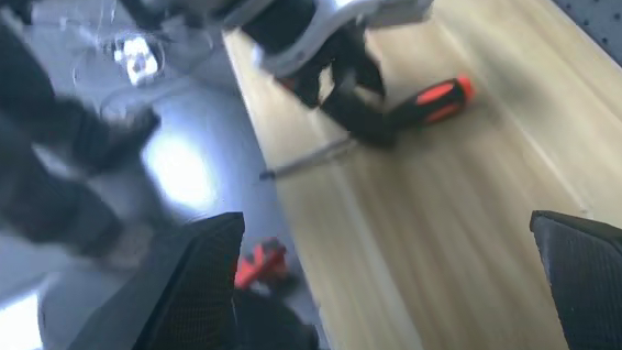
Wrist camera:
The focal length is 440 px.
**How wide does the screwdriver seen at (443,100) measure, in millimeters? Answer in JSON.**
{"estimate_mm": 26}

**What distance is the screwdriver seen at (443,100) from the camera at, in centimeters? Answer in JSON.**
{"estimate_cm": 33}

